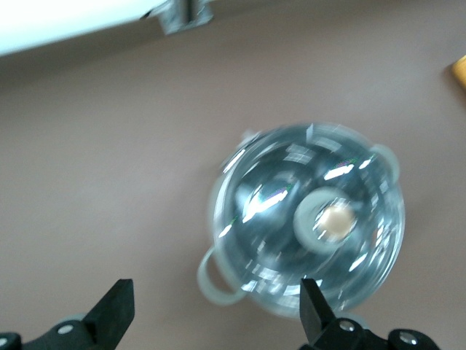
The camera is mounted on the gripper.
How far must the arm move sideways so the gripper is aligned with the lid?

Right by 3.8 inches.

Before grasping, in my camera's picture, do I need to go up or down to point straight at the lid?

Up.

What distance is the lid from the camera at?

13.1 inches.

